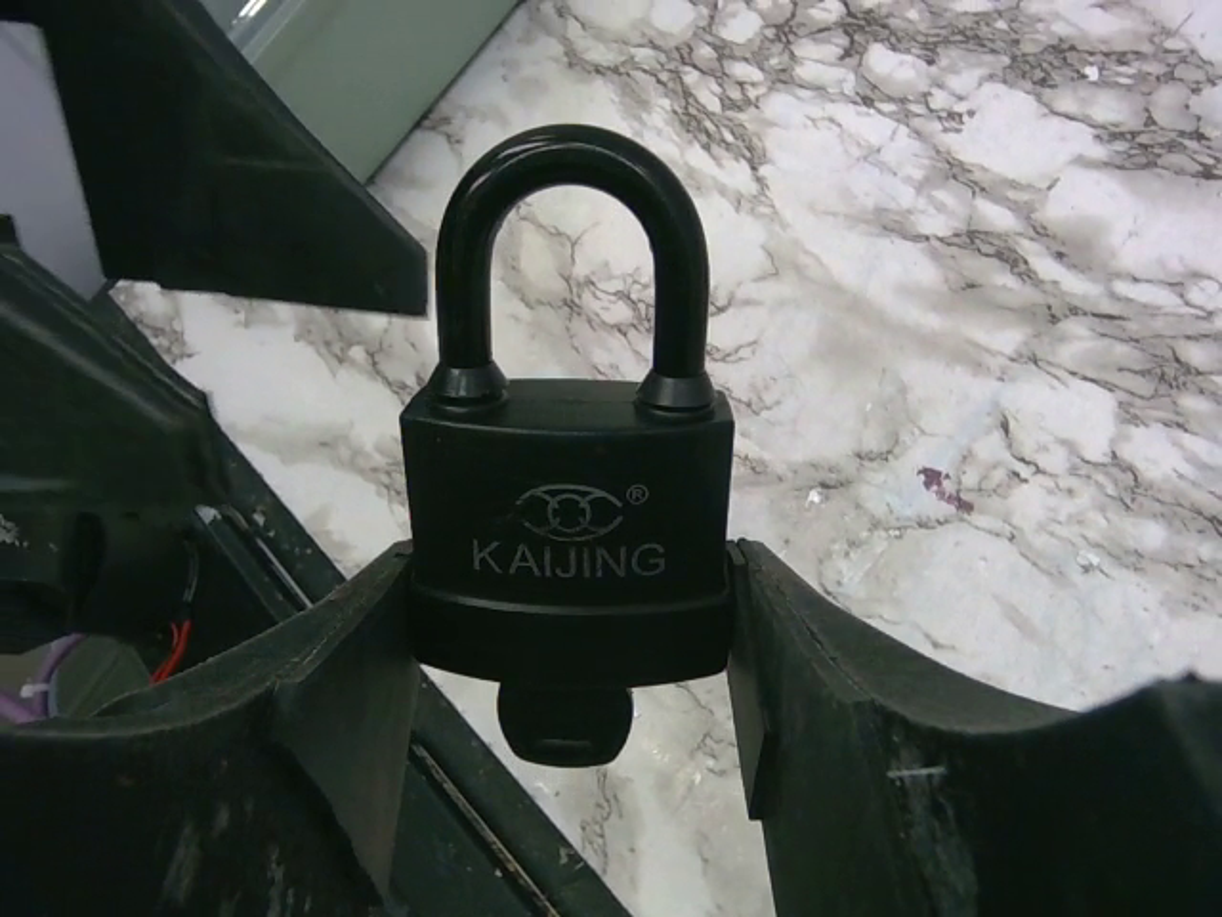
Query: How wide do my fingers need to spread to hold the padlock? Answer in mm.
Result: 51 millimeters
Query: Report the longest visible dimension of the padlock. Answer in mm.
Result: 86 millimeters
Query: What's the z-distance of the padlock from the camera? Answer in mm.
Result: 114 millimeters
